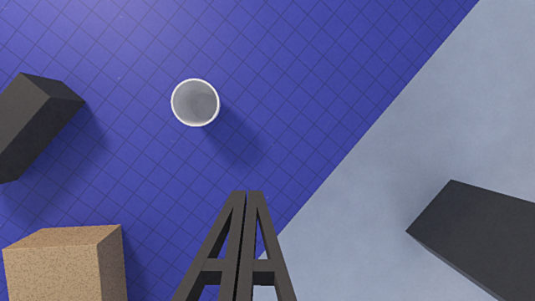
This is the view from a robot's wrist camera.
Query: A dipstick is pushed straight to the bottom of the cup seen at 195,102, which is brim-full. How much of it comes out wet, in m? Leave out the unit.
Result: 0.067
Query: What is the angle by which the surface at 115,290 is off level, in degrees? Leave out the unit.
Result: 90
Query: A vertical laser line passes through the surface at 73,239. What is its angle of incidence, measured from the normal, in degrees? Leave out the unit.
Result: 90
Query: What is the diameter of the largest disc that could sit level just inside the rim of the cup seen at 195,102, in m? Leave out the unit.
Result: 0.056
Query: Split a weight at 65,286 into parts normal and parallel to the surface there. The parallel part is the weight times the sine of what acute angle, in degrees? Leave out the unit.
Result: 0
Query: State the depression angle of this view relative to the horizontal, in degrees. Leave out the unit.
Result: 82
